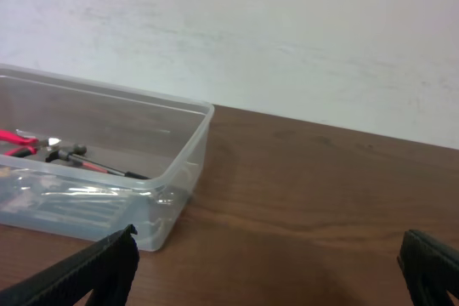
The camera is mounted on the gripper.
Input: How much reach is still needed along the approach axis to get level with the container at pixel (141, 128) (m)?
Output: 0.309
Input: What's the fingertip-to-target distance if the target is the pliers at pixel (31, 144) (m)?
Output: 0.403
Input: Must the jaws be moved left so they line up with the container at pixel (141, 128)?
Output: yes
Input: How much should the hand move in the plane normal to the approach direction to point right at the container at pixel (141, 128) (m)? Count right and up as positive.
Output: [-0.186, -0.066]
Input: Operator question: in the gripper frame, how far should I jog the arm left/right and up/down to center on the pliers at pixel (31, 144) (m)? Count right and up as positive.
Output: [-0.306, -0.067]
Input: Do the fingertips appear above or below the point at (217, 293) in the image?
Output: above
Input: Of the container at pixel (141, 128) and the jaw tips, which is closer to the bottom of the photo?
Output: the jaw tips
